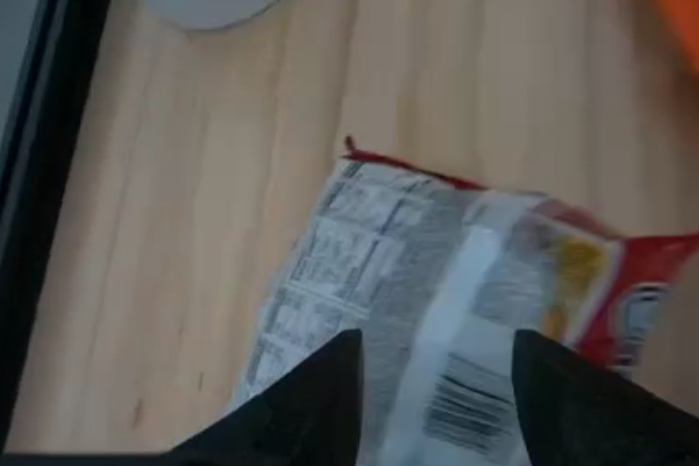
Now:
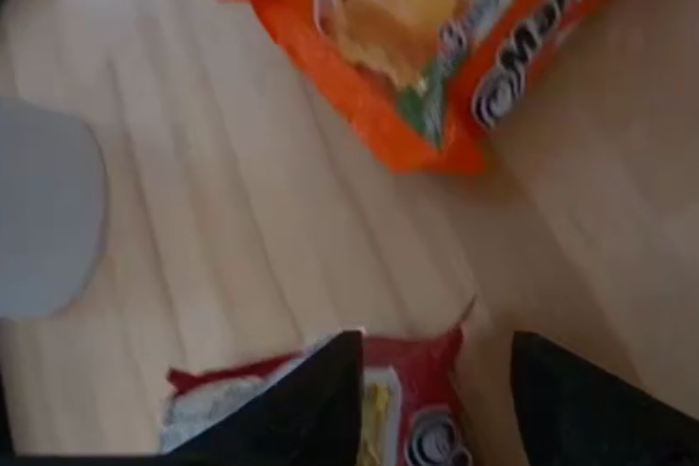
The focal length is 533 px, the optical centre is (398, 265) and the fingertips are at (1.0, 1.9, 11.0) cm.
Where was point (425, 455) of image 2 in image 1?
[629, 317]
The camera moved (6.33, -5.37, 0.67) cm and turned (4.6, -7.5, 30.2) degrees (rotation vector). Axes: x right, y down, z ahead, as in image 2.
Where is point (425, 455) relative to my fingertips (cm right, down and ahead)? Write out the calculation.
Match in image 1: (629, 317)
Lens distortion: small
With the camera's turn undone = (629, 317) rotated by (-4.6, 7.5, -30.2) degrees = (721, 212)
Shift in x = 721 - 425 = 296 px
Pixels from centre = 721 - 398 = 323 px
Depth = (focal length * move right - pixels from centre * move ahead) / shift = (533 * 6.33 - 323 * 0.67) / 296 = (3373.89 - 216.41) / 296 = 3157.48 / 296 = 10.7 cm
Right of the camera = (x - centre x) * depth / focal length = (425 - 398) * 10.7 / 533 = 0.5 cm
Down from the camera = (y - centre y) * depth / focal length = (455 - 265) * 10.7 / 533 = 3.8 cm
From the fingertips = (right, down, depth) - fingertips = (0.5, 3.8, 10.7) - (1.0, 1.9, 11.0) = (-0.5, 1.9, -0.3) cm
Is that point where the fingertips would close? maybe
